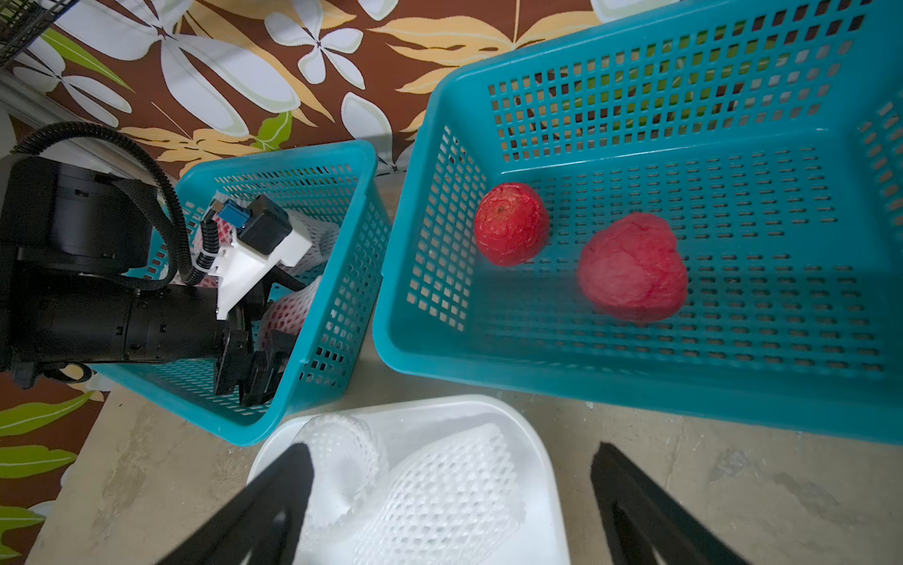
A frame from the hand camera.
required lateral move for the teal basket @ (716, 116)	right
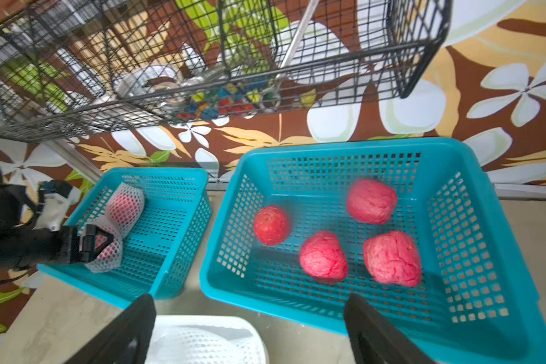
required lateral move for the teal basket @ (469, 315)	right
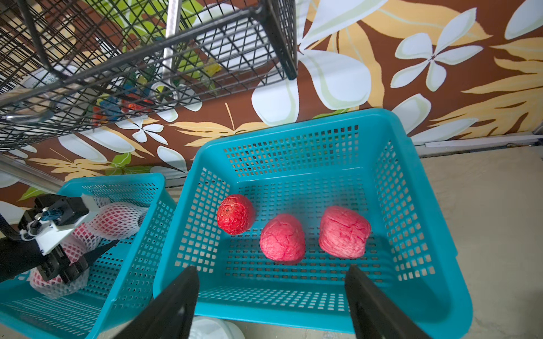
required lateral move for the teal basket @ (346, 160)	right
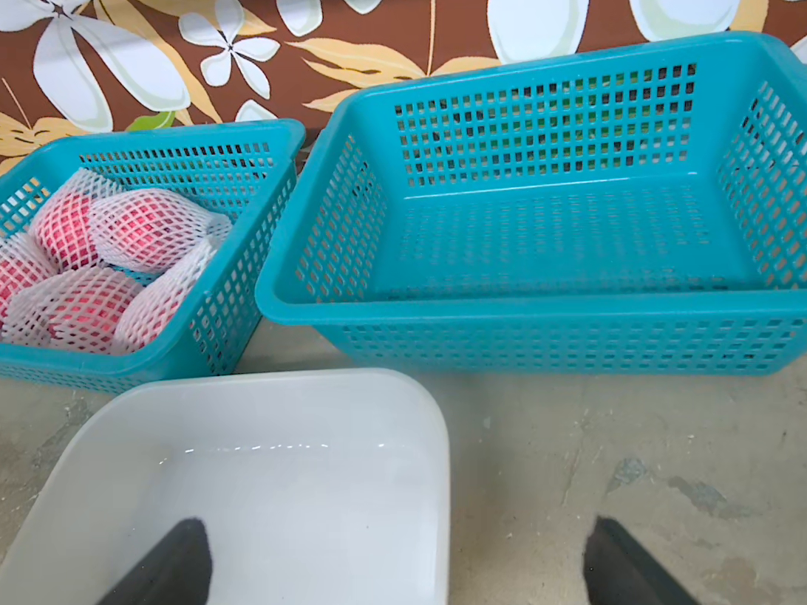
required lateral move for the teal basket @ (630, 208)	right
